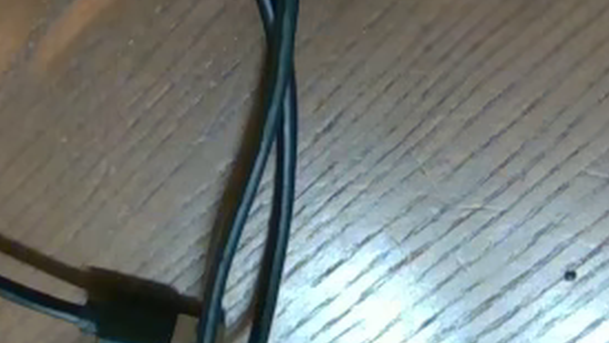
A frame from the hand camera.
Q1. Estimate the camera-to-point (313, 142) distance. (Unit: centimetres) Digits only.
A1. 16.1

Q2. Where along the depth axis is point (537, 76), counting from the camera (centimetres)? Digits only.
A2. 15.6

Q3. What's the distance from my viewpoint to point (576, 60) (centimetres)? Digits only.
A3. 15.4

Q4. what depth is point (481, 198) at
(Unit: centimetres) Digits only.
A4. 16.5

